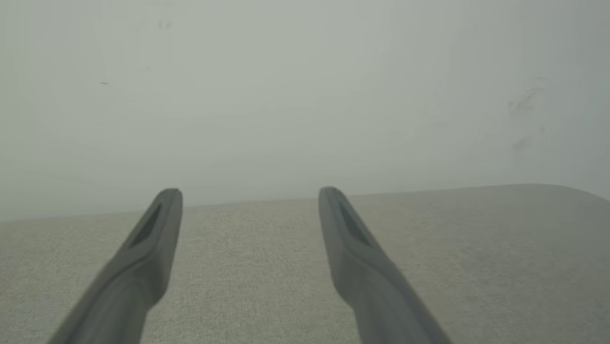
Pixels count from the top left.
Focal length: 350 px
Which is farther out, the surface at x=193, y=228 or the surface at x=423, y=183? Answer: Of the two, the surface at x=193, y=228 and the surface at x=423, y=183, the farther is the surface at x=423, y=183.
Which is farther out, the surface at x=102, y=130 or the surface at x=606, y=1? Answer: Of the two, the surface at x=102, y=130 and the surface at x=606, y=1, the farther is the surface at x=606, y=1.
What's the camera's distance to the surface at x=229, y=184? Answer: The surface at x=229, y=184 sits 26 inches from the camera.
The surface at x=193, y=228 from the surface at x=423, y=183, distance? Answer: The distance from the surface at x=193, y=228 to the surface at x=423, y=183 is 21 inches.
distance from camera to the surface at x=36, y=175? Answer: From the viewpoint of this photo, the surface at x=36, y=175 is 22 inches away.
